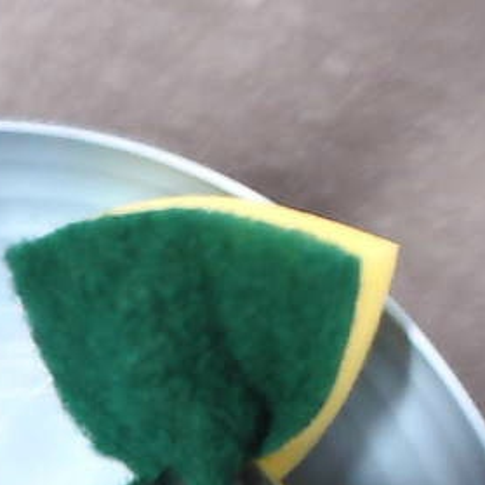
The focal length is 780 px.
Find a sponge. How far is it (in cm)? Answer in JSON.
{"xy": [205, 324], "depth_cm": 13.9}
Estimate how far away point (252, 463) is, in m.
0.129
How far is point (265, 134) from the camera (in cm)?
37.0
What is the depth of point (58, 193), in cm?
18.6
